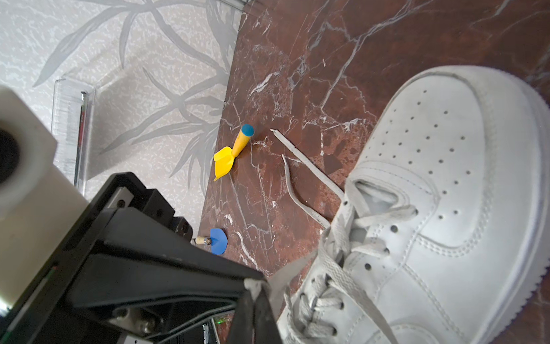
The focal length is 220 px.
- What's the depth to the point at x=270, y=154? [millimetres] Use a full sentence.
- The camera is separated from the point at x=270, y=154 by 394 millimetres.
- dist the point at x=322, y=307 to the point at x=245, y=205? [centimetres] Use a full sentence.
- The estimated distance from the point at x=245, y=205 to the point at x=322, y=307 is 33.2 centimetres.
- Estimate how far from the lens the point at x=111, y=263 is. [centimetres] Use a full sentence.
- Measured from the camera, the point at x=111, y=263 is 9.2 centimetres away.
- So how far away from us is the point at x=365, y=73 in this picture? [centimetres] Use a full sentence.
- The camera is separated from the point at x=365, y=73 by 25.0 centimetres.
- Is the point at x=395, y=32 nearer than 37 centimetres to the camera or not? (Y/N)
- Y
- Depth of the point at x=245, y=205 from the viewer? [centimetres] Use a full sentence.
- The point at x=245, y=205 lies at roughly 45.5 centimetres from the camera.
